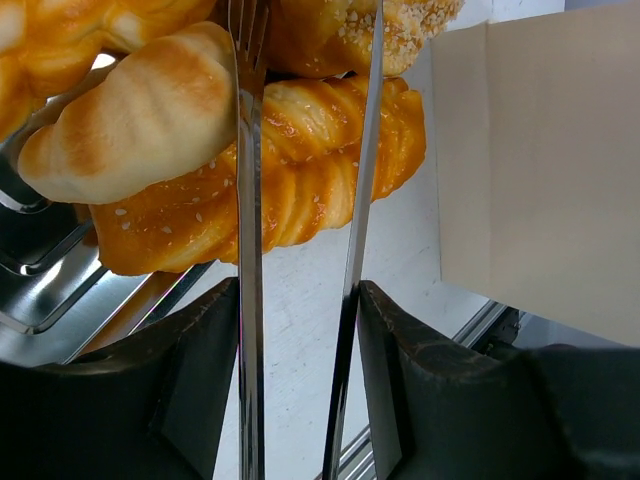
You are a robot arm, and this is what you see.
To place a cup beside the bun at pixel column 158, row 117 on the side away from the glossy orange braided baguette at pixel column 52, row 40, should it go right or left of the bun in the image? Format: JSON -> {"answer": "right"}
To bring the glossy orange braided baguette horizontally closer to the bun, is moving it rightward in the image the wrong way? Format: JSON -> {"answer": "no"}
Swinging the camera left or right: which one points it more at the paper bag at pixel column 536, row 95? Format: JSON -> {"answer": "right"}
